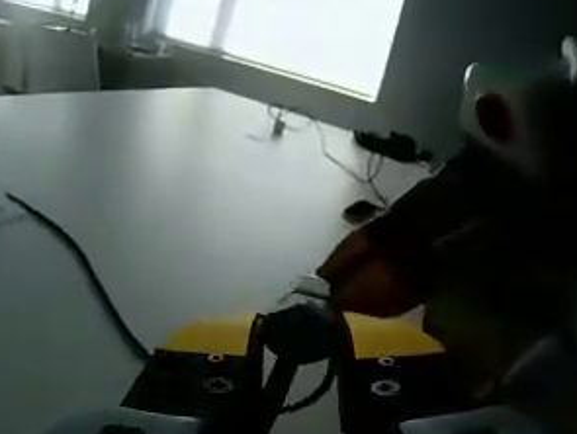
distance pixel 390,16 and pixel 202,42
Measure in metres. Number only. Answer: 1.34
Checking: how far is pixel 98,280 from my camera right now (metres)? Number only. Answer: 0.47
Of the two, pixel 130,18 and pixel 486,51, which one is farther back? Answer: pixel 130,18
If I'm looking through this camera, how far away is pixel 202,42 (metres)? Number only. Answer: 2.69
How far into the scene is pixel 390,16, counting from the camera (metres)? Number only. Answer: 2.18
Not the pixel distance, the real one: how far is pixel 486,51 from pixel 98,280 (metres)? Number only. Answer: 2.18
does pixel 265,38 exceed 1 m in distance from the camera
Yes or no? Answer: yes
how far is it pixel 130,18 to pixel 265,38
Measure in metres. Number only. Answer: 1.21
